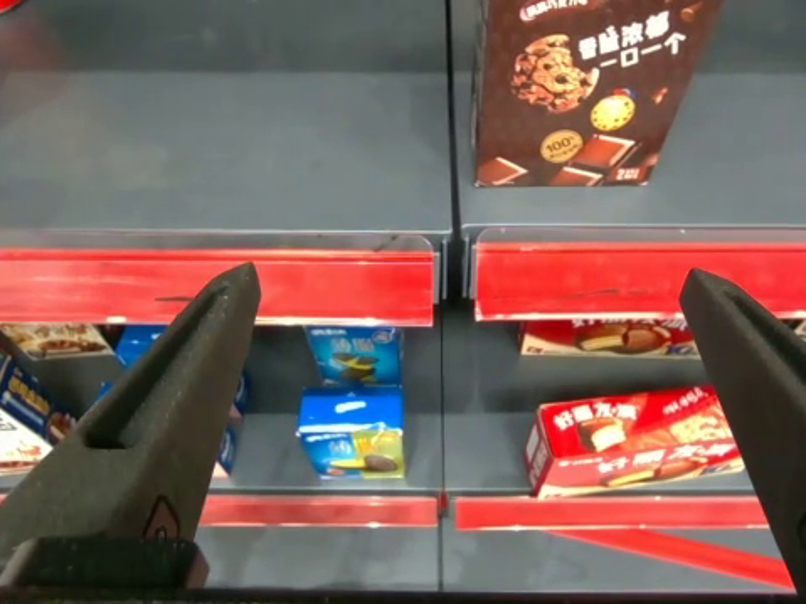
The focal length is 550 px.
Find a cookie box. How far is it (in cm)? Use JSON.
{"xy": [589, 83], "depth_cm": 24.0}
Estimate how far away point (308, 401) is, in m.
0.514
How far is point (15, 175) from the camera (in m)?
0.293
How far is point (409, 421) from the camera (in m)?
0.628
